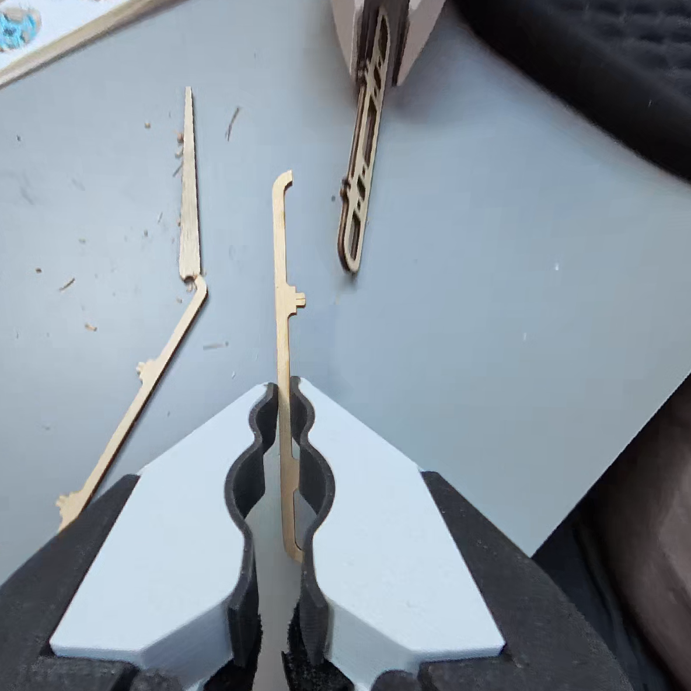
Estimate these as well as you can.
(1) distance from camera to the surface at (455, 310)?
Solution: 20.3 cm.
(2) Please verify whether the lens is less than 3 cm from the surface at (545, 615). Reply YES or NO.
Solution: NO.
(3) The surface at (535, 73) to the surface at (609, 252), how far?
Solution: 9.3 cm.
